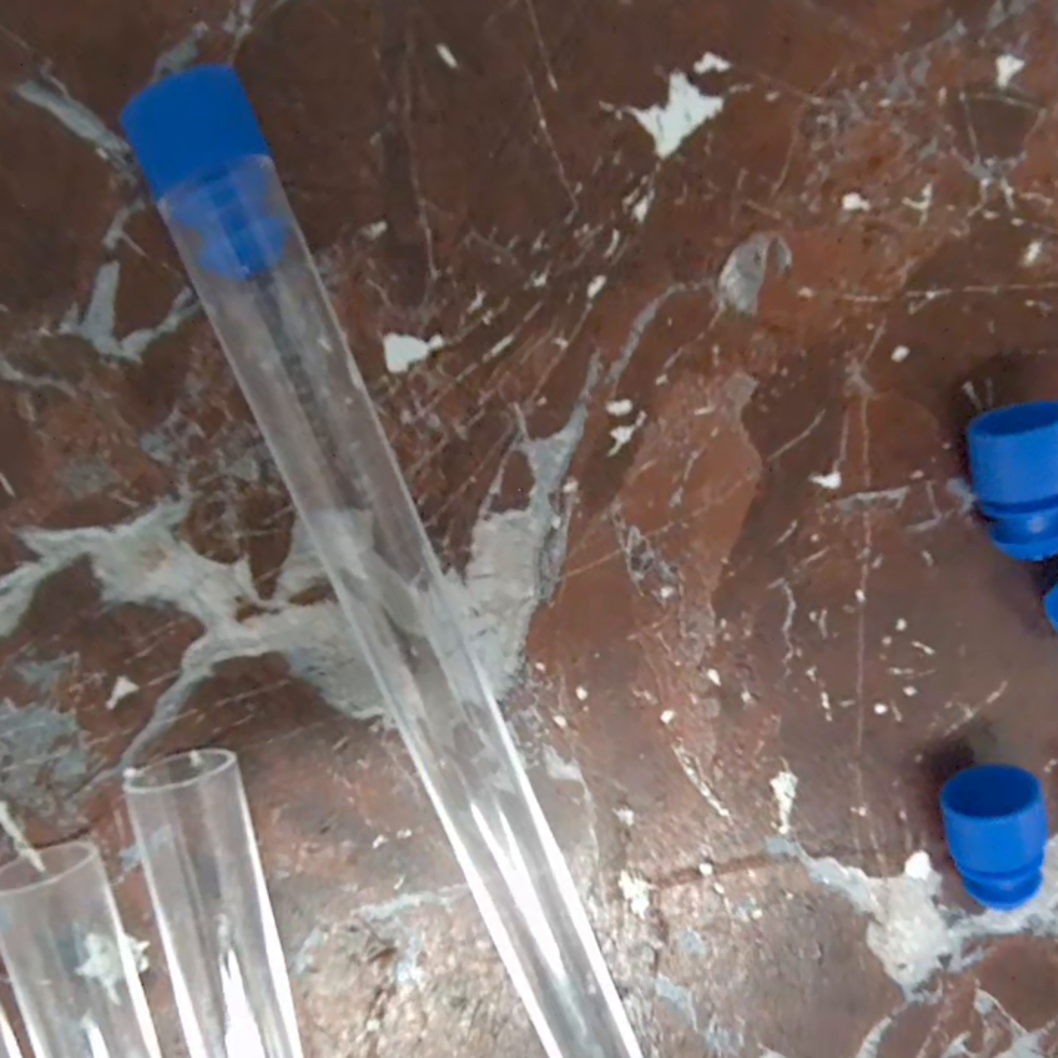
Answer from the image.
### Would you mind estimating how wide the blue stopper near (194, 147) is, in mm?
14 mm.

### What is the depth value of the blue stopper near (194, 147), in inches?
4.7 in.

